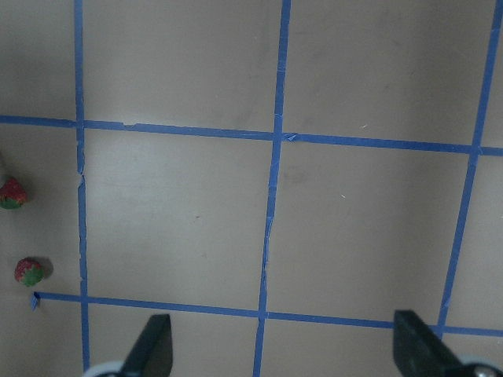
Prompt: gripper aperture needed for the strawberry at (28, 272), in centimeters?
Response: 3.6 centimeters

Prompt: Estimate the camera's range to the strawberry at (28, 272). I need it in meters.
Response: 0.470 meters

